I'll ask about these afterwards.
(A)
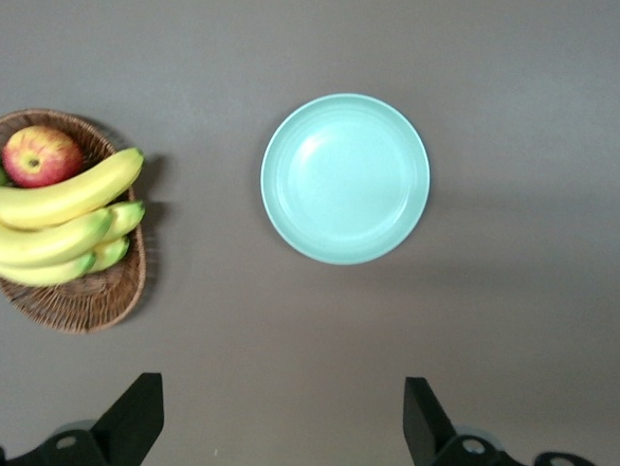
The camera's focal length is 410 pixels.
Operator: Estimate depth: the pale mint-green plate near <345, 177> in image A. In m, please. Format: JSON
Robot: {"result_m": 0.51}
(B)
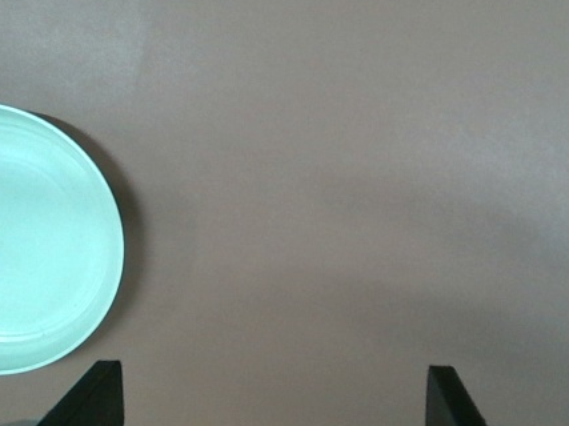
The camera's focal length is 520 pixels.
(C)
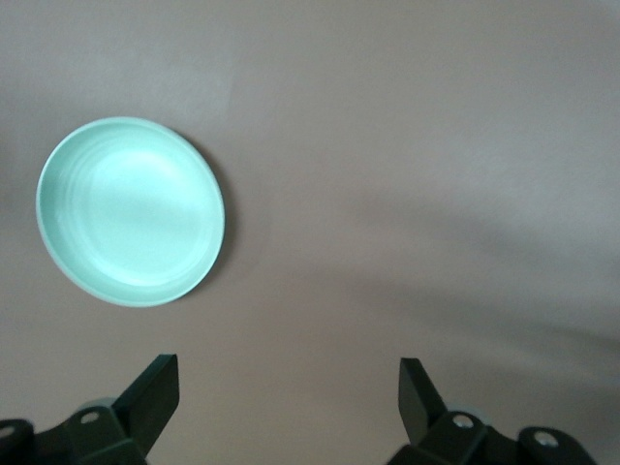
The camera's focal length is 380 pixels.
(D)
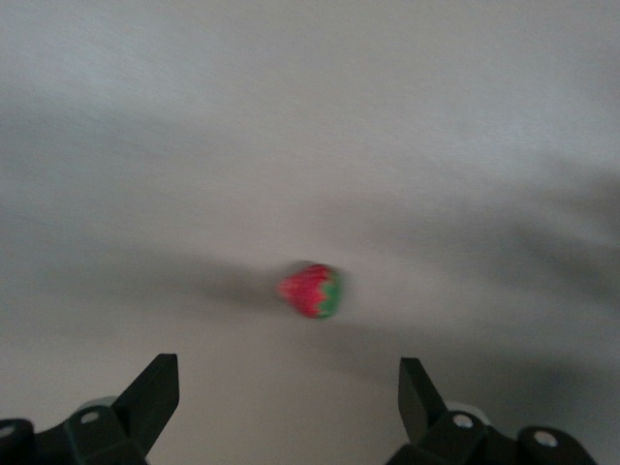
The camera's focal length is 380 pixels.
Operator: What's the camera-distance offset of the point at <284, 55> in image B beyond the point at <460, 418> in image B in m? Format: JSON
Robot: {"result_m": 0.26}
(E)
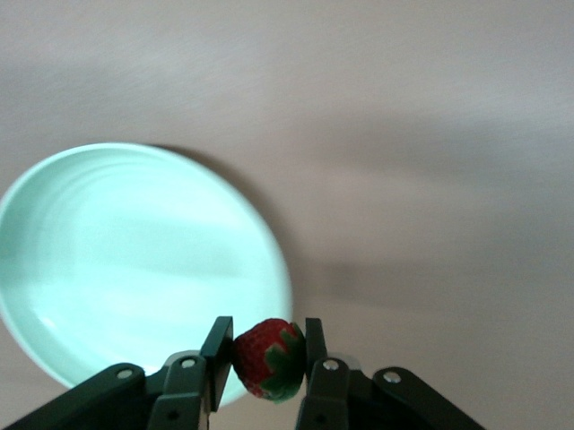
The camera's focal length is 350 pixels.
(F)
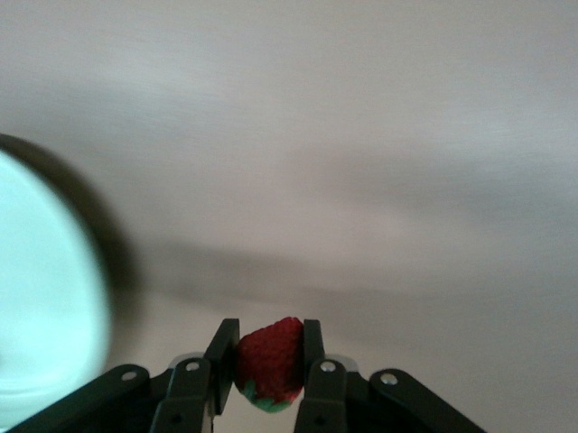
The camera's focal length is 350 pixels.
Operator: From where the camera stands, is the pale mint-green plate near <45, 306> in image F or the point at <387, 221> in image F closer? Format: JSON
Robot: {"result": "point at <387, 221> in image F"}
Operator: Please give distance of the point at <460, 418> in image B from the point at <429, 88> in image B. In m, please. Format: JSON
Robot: {"result_m": 0.30}
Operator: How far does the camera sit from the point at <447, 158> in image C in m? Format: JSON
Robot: {"result_m": 0.40}
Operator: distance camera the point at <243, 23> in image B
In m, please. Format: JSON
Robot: {"result_m": 0.37}
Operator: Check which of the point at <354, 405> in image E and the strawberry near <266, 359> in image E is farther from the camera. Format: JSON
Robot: {"result": "strawberry near <266, 359> in image E"}
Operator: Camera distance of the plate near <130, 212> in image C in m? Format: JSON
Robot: {"result_m": 0.41}
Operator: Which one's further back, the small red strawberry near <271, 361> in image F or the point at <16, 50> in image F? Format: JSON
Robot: {"result": "point at <16, 50> in image F"}
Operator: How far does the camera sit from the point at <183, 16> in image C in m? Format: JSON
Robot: {"result_m": 0.37}
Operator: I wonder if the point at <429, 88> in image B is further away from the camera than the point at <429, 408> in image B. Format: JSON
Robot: {"result": true}
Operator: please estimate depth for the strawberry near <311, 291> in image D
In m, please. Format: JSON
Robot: {"result_m": 0.21}
